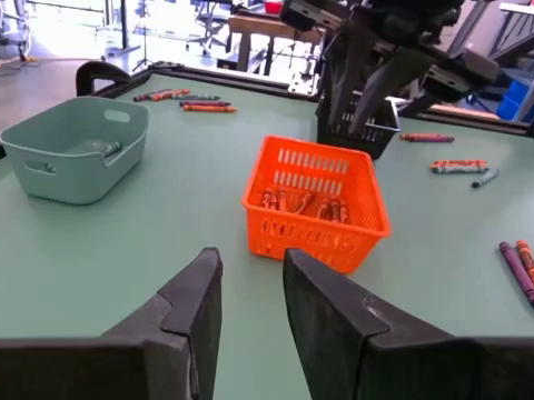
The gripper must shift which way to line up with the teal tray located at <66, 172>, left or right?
left

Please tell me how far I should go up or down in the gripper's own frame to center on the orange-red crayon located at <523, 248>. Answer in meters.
down: 0.114 meters

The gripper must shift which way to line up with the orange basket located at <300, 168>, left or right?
right

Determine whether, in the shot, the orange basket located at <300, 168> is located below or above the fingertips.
above

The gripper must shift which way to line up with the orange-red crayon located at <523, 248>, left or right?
right

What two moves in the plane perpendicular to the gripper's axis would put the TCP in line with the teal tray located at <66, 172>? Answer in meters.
left: 0.158 meters, down: 0.035 meters

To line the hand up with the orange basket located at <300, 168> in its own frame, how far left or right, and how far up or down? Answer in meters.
right: 0.085 meters, down: 0.051 meters

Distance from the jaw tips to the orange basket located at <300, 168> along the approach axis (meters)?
0.317 meters

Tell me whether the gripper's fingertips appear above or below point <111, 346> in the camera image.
above

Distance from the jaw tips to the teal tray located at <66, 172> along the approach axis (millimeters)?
239 millimeters

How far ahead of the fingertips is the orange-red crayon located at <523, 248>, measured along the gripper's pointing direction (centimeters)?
23.6 centimeters

